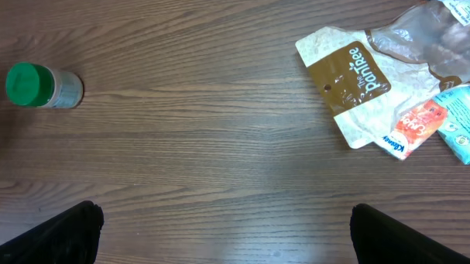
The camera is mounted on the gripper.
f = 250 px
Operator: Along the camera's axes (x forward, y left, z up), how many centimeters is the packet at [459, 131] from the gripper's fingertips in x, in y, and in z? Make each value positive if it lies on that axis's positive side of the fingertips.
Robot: (19.5, -26.7, 2.6)
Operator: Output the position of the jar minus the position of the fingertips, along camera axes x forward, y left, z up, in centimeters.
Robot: (27.6, 28.2, 9.0)
